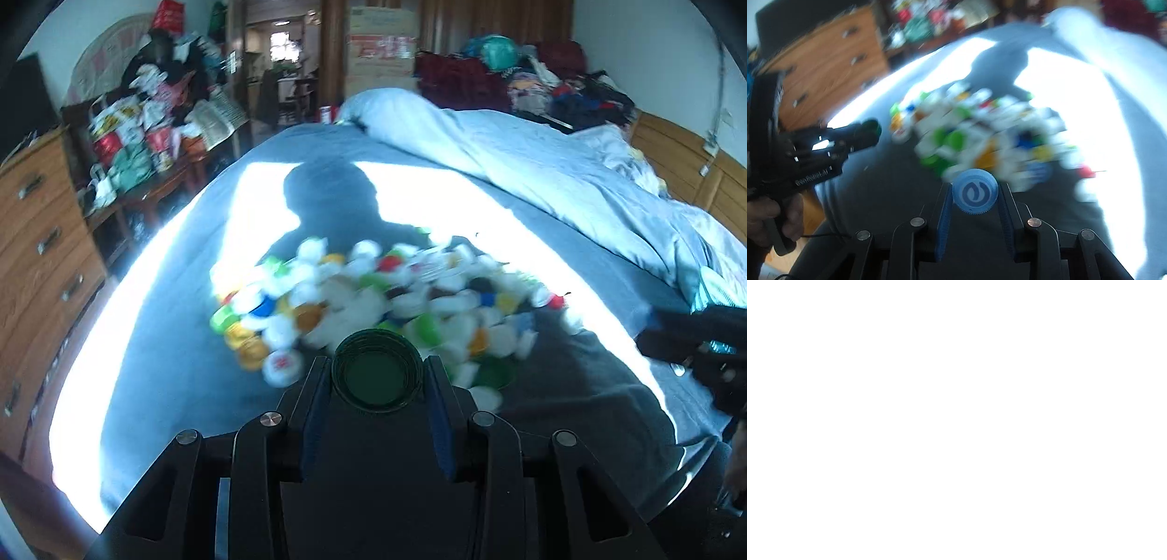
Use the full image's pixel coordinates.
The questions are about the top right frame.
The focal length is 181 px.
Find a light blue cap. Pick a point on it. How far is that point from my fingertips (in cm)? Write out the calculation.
Where the fingertips would meet: pixel (973, 191), depth ≈ 12.9 cm
Light blue cap: pixel (974, 193), depth ≈ 11.2 cm
Ahead = object depth − fingertip depth = 11.2 − 12.9 = -1.7 cm
Right of the fingertips ≈ 0.1 cm
Down from the fingertips ≈ -0.3 cm
Total distance = √(ahead² + right² + down²) = √((-1.7)² + 0.1² + (-0.3)²) = 1.7 cm
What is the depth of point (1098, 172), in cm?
23.7
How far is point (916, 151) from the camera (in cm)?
29.3
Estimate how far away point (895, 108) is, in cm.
36.0
